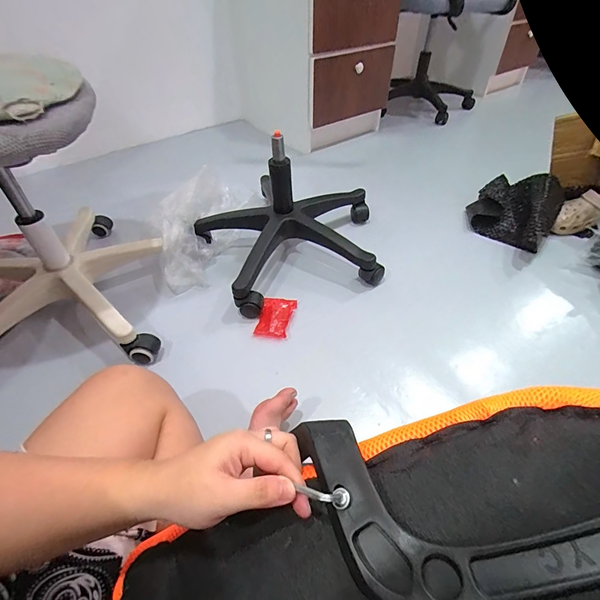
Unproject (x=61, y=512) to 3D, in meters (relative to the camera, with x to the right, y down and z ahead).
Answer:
(-0.168, 0.150, 0.246)

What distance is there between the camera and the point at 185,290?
2.717 feet

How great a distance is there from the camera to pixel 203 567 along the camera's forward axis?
27.8 cm

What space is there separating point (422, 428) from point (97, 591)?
0.331 meters

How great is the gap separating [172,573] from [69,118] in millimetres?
555

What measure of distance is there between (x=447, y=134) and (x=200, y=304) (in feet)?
4.393

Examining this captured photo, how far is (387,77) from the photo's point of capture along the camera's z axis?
1327 millimetres

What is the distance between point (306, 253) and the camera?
0.905 metres

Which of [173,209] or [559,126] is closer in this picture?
[173,209]

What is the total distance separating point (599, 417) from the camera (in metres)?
0.221

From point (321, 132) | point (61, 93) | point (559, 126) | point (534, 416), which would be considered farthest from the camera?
point (321, 132)

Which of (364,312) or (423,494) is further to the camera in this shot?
(364,312)

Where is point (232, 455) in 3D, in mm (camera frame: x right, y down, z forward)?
(-50, 114, 256)

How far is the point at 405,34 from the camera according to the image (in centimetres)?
143.2

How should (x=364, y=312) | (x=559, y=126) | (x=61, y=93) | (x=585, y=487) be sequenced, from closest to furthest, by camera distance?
(x=585, y=487)
(x=61, y=93)
(x=364, y=312)
(x=559, y=126)

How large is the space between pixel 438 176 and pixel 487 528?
117.9cm

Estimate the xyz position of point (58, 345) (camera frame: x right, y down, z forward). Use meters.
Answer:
(-0.501, 0.094, 0.721)

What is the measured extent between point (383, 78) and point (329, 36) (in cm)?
31.9

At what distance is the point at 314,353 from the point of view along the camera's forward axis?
27.34 inches

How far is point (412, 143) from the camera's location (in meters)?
1.376

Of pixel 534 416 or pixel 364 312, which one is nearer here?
pixel 534 416

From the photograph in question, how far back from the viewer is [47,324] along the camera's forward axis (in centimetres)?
75.2

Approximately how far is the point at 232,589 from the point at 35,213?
70.8 cm
